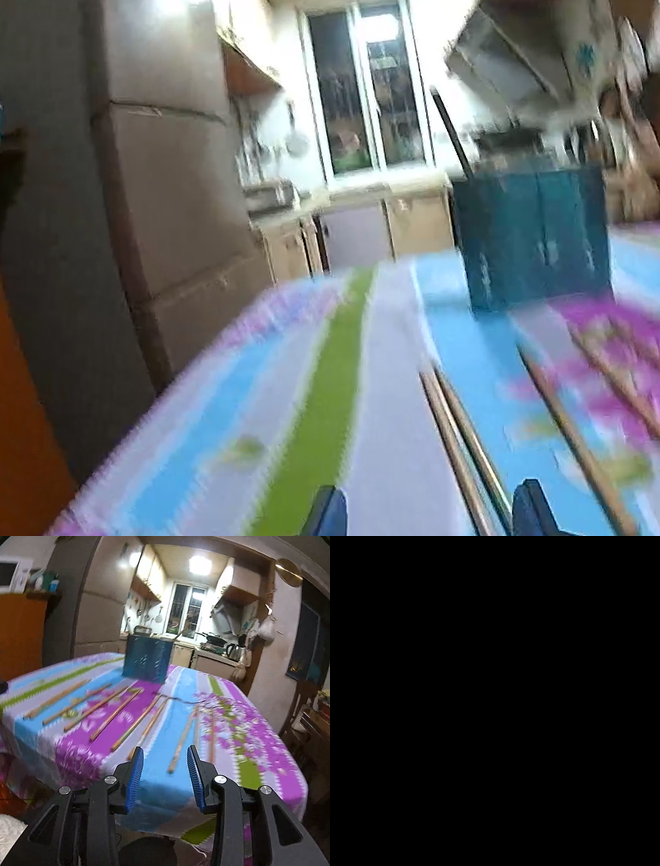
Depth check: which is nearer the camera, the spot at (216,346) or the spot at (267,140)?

the spot at (216,346)

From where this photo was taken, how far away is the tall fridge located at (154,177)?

~0.92 m

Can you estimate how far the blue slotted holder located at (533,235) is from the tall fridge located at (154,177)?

~0.71 m

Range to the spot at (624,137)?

~1.51 m

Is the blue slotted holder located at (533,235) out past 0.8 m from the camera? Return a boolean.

false

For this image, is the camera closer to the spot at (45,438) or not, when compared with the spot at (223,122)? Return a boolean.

true

